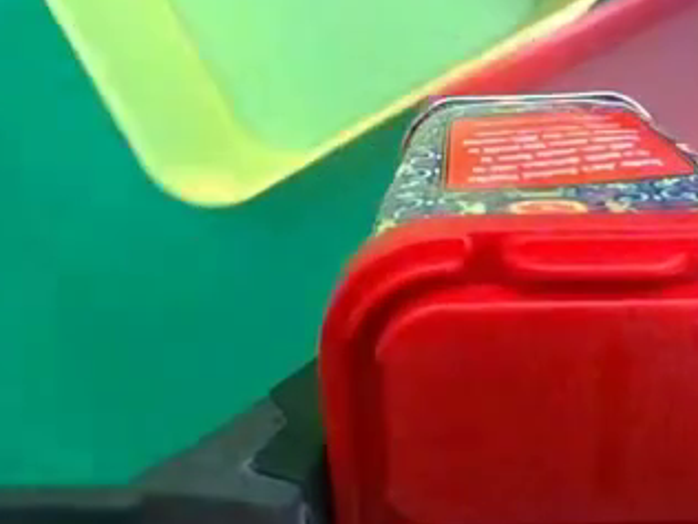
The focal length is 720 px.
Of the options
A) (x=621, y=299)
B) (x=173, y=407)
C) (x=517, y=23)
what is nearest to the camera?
(x=621, y=299)

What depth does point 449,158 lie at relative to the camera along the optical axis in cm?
8.5

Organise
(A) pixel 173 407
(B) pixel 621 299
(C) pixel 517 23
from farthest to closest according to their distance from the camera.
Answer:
(A) pixel 173 407
(C) pixel 517 23
(B) pixel 621 299

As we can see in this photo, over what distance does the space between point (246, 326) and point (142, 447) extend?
63 mm

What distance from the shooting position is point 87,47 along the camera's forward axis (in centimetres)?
19.5

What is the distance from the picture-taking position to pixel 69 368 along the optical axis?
29.2 centimetres

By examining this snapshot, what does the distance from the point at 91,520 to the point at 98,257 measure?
0.253 m

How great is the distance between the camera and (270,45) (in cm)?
25.1

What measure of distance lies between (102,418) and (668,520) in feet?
0.869

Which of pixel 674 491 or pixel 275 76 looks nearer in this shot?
pixel 674 491

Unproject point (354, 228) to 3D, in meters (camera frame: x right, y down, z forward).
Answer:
(0.003, -0.012, 0.260)

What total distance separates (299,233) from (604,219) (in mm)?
210

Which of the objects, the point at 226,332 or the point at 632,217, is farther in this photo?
the point at 226,332

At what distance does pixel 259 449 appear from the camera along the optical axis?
0.223 feet

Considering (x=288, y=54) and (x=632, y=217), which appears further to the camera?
(x=288, y=54)

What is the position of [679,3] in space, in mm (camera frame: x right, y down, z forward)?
(107, -85, 215)

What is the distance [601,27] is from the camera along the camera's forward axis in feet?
0.710

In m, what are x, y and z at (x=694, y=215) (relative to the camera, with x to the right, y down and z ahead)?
(0.030, -0.004, 0.058)

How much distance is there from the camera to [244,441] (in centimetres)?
7.0

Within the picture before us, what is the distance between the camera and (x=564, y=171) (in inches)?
2.92

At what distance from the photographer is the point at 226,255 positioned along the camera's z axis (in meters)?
0.272

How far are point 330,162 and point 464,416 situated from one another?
0.202 m

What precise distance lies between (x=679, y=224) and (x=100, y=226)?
24.9 cm
